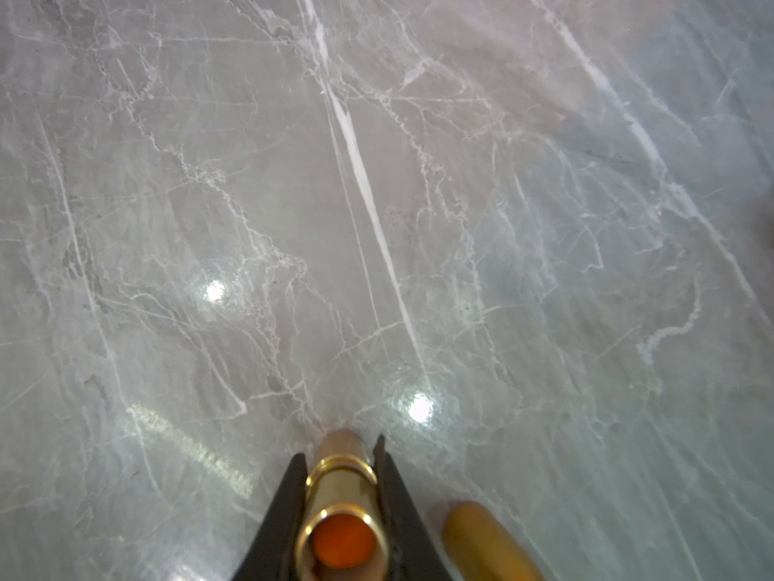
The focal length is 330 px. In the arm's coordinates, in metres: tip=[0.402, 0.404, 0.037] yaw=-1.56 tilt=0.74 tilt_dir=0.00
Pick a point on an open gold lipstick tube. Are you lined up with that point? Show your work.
Open gold lipstick tube: pixel (342, 508)
Going straight down, the gripper lands at: (343, 469)
Error right in the picture ≈ -0.001 m
Error up in the picture ≈ 0.003 m
Picture right, in the arm's axes = (cos(yaw), sin(yaw)) = (cos(-1.56), sin(-1.56)) = (0.011, -1.000)
Picture up, in the arm's axes = (-sin(yaw), cos(yaw)) = (1.000, 0.011)
Move = error right * picture right + error up * picture up = -0.001 * (0.011, -1.000) + 0.003 * (1.000, 0.011) = (0.003, 0.001) m
Target = tip + move = (0.402, 0.404) + (0.003, 0.001) = (0.405, 0.405) m
Distance to move = sqrt(0.003^2 + 0.001^2) = 0.003 m
Lined up (within 0.02 m)? 0.003 < 0.02, so yes
